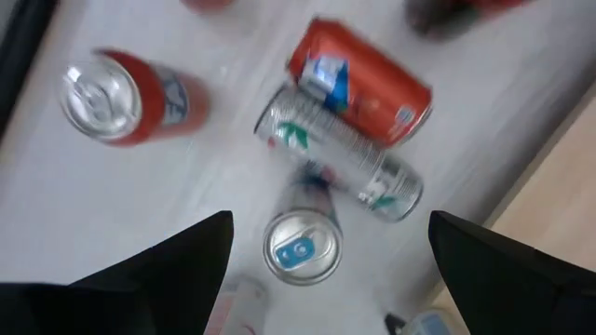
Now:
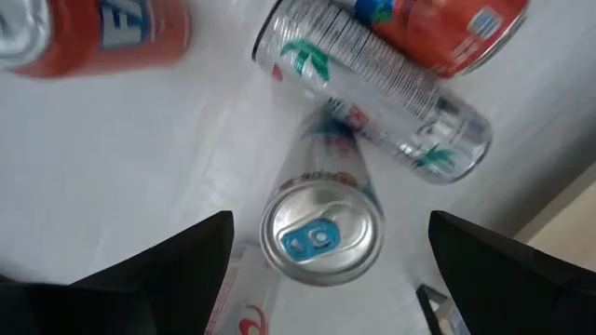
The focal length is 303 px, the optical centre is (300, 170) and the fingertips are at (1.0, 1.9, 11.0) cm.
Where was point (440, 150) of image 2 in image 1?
[387, 196]
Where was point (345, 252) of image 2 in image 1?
[318, 261]
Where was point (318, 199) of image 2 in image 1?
[300, 224]
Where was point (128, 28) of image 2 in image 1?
[176, 113]
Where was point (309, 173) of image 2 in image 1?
[294, 208]
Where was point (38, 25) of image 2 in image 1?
[133, 118]
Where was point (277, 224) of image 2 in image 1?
[273, 242]
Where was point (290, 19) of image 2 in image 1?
[281, 108]
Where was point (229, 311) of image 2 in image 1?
[228, 329]
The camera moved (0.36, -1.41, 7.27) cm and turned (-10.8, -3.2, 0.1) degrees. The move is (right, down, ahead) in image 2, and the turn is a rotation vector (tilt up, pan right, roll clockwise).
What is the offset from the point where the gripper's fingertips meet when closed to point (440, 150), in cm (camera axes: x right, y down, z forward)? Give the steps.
Same point in image 1: (387, 196)
Lens distortion: small
With the camera's turn undone = (387, 196) rotated by (10.8, 3.2, -0.1) degrees = (406, 138)
Shift in x = 406 - 440 = -34 px
Pixels from centre = 406 - 300 = 106 px
Depth = (focal length · move right - pixels from centre · move ahead) / shift = (303 · 0.36 - 106 · 7.27) / (-34) = (109.08 - 770.62) / (-34) = -661.54 / (-34) = 19.5 cm
Right of the camera = (x - centre x) · depth / focal length = (440 - 300) · 19.5 / 303 = 9.0 cm
Down from the camera = (y - centre y) · depth / focal length = (150 - 170) · 19.5 / 303 = -1.3 cm
From the fingertips = (right, down, depth) - fingertips = (9.0, -1.3, 19.5) - (1.0, 1.9, 11.0) = (8.0, -3.2, 8.5) cm
Is that point where the fingertips would close? no
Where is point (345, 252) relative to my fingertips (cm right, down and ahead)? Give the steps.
Same point in image 1: (318, 261)
Lens distortion: small
With the camera's turn undone = (318, 261) rotated by (10.8, 3.2, -0.1) degrees = (334, 202)
Shift in y = 202 - 252 = -50 px
Pixels from centre = 202 - 170 = 32 px
Depth = (focal length · move down - pixels from centre · move ahead) / shift = (303 · (-1.41) - 32 · 7.27) / (-50) = (-427.23 - 232.64) / (-50) = -659.87 / (-50) = 13.2 cm
Right of the camera = (x - centre x) · depth / focal length = (345 - 300) · 13.2 / 303 = 2.0 cm
Down from the camera = (y - centre y) · depth / focal length = (252 - 170) · 13.2 / 303 = 3.6 cm
From the fingertips = (right, down, depth) - fingertips = (2.0, 3.6, 13.2) - (1.0, 1.9, 11.0) = (1.0, 1.7, 2.2) cm
Is that point where the fingertips would close? no
